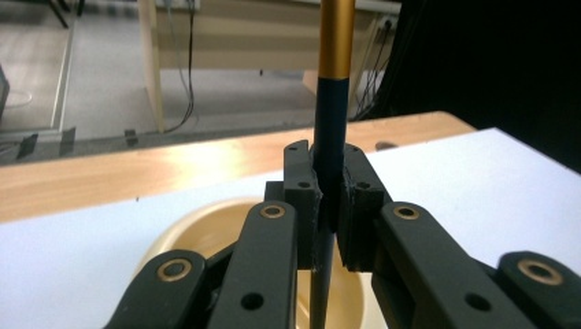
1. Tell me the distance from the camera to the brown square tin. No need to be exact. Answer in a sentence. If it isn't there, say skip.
skip
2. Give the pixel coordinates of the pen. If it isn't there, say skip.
column 330, row 124
